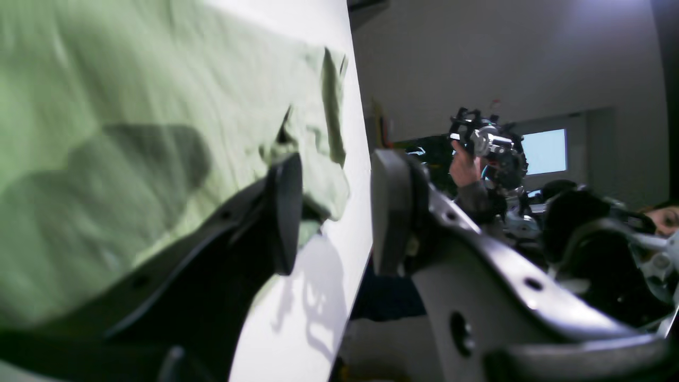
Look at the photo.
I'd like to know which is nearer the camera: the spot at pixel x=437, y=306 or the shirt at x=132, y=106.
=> The spot at pixel x=437, y=306.
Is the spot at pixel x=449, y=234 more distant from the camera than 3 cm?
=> Yes.
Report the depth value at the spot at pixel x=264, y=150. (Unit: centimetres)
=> Roughly 22.3 cm.
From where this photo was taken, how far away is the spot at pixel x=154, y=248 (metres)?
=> Roughly 0.128 m.
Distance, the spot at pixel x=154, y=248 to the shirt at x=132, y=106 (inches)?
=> Roughly 2.5 in.
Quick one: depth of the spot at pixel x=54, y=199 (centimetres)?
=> Roughly 9.5 cm.
